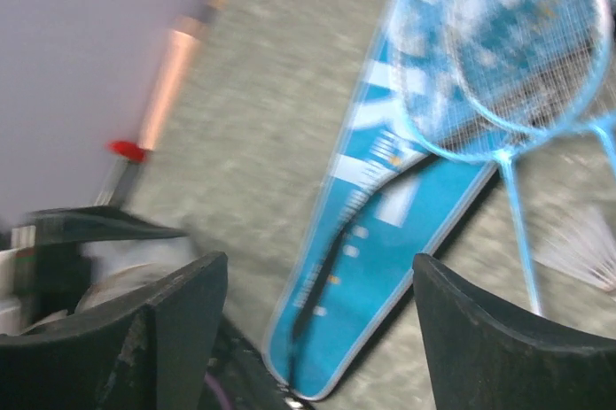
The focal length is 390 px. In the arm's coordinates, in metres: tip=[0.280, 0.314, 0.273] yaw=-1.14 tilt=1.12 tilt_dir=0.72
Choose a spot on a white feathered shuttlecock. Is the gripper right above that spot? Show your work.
White feathered shuttlecock: at (580, 251)
Going straight down, the gripper lands at: (467, 270)
Gap right in the picture: about 0.097 m
Gap up in the picture: about 0.014 m
Picture right, in the arm's axes = (cos(yaw), sin(yaw)) = (cos(-1.14), sin(-1.14)) = (0.418, -0.909)
Picture up, in the arm's axes = (-sin(yaw), cos(yaw)) = (0.909, 0.418)
Move = gap right * picture right + gap up * picture up = 0.097 * (0.418, -0.909) + 0.014 * (0.909, 0.418) = (0.053, -0.082) m
New position = tip + move = (0.280, 0.314) + (0.053, -0.082) = (0.333, 0.232) m
Distance to move = sqrt(0.053^2 + (-0.082)^2) = 0.098 m
Lined up (within 0.02 m)? 0.098 >= 0.02, so no
